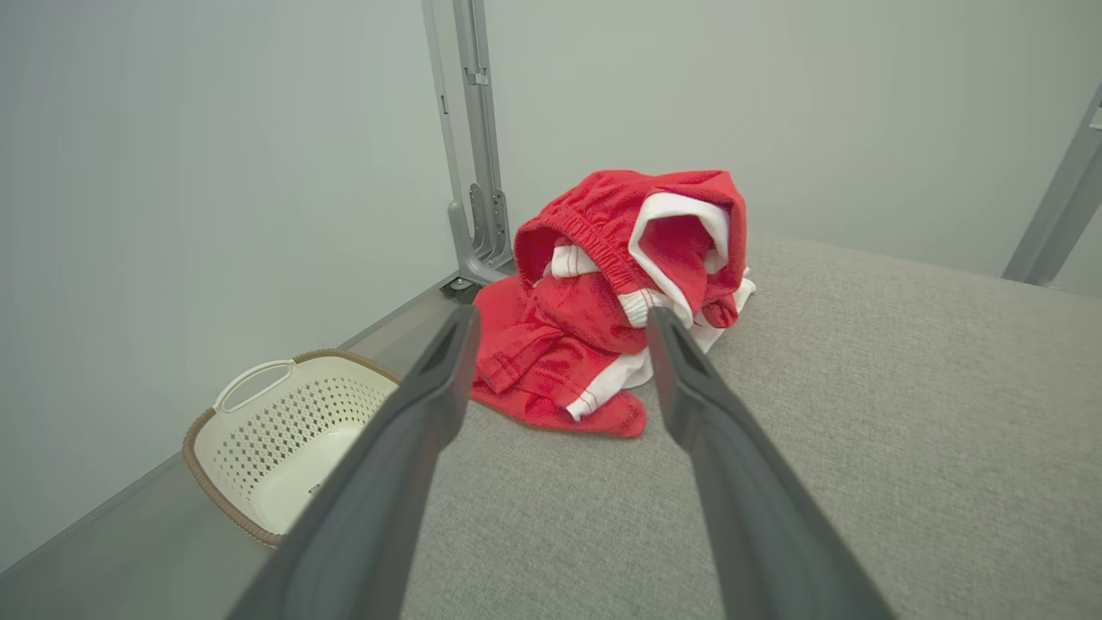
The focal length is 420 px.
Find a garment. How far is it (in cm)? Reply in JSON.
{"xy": [633, 246], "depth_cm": 24.1}
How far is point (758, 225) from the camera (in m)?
0.75
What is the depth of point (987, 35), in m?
0.50
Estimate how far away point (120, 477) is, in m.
0.53
